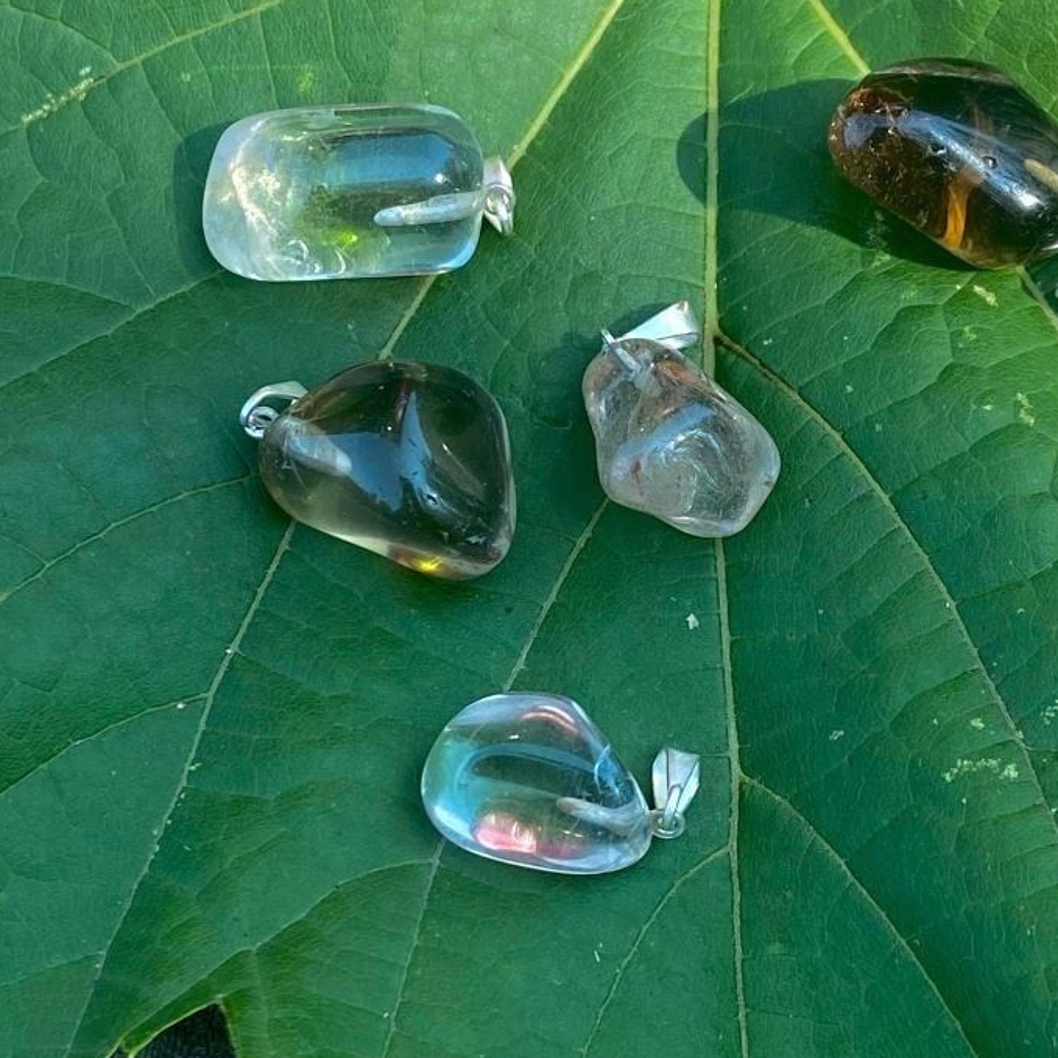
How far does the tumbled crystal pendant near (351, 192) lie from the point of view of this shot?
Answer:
Roughly 8 inches.
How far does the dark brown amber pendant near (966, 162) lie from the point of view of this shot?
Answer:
Roughly 8 inches.
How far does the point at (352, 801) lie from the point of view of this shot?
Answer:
Roughly 8 inches.
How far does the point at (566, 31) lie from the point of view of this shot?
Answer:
Roughly 9 inches.
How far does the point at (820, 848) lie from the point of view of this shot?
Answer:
Roughly 8 inches.
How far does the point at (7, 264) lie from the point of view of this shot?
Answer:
Roughly 8 inches.
